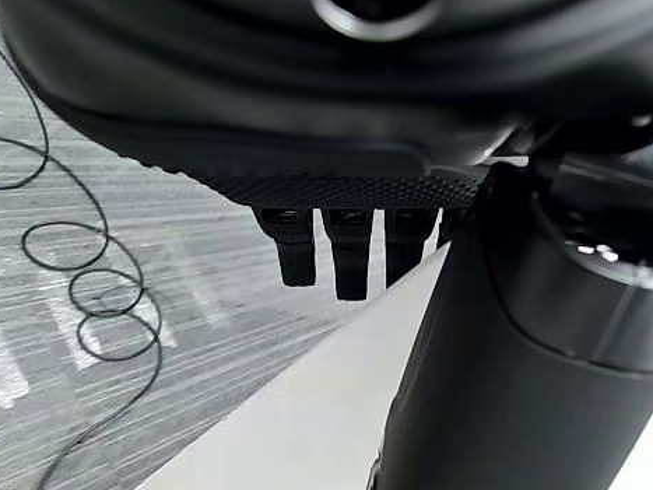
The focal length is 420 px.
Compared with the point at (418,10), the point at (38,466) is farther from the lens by 61.2 centimetres.
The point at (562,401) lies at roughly 6.2 centimetres from the camera.
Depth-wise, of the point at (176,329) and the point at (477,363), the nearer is the point at (477,363).
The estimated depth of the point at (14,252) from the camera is 81.2 centimetres.
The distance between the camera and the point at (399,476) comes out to 8.5 centimetres.
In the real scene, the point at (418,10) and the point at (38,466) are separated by 82.9 centimetres, point to point.
